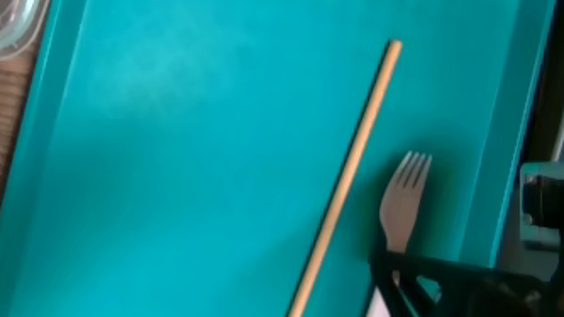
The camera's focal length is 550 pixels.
Relative to the gripper, how far over to the left or right is the chopstick, in meters? No need to be exact.
0.11 to the right
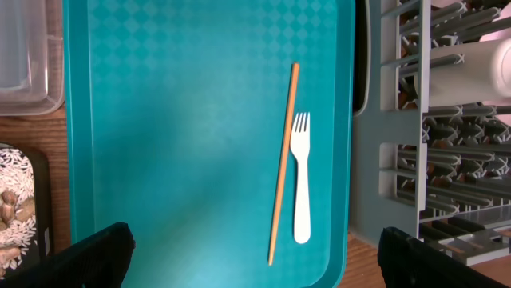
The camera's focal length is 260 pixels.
Relative to the gripper, how far over to the left or right is the chopstick, in meters? No need to be exact.
0.05 to the right
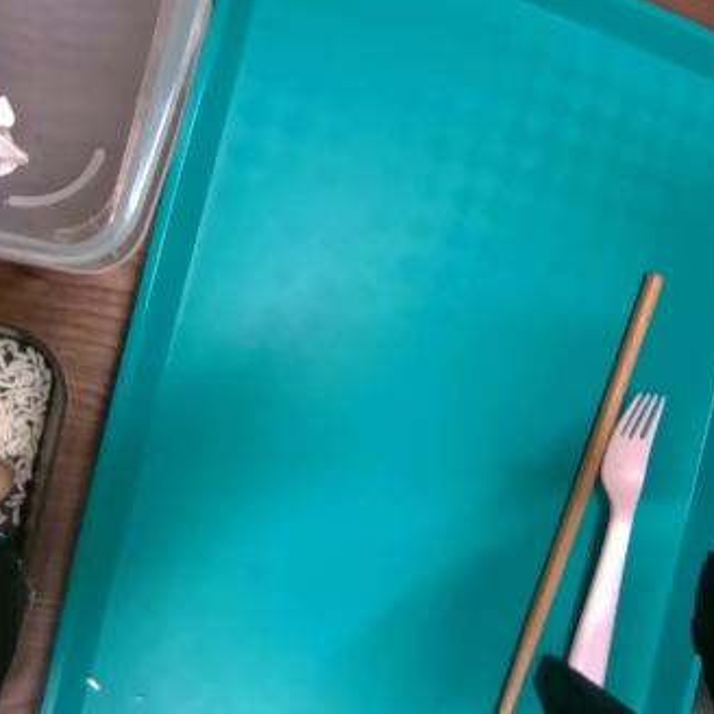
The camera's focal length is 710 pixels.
Relative to the gripper, how far over to the left or right is the chopstick, in meters? No need to be exact.
0.11 to the right
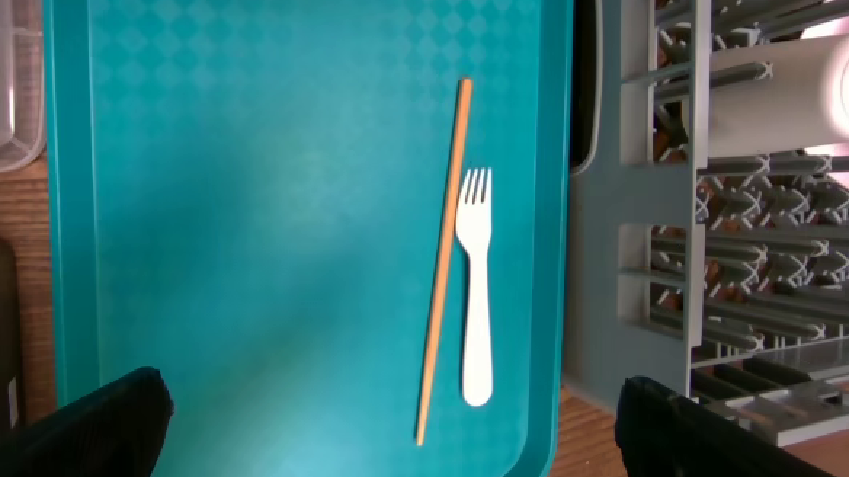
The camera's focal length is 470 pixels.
Relative to the gripper, how far over to the left or right is the chopstick, in meters? No need to be exact.
0.04 to the right
